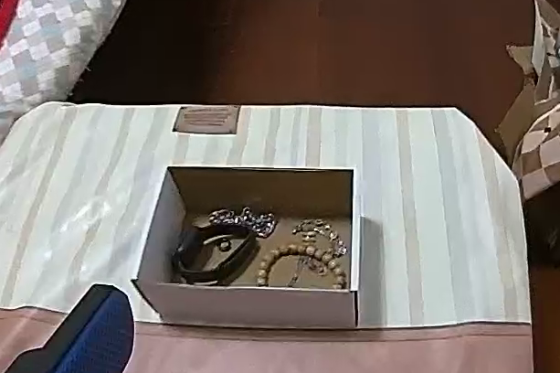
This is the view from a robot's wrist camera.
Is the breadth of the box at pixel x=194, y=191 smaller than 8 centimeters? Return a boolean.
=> false
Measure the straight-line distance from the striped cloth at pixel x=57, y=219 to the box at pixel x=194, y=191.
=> 16.9 centimeters
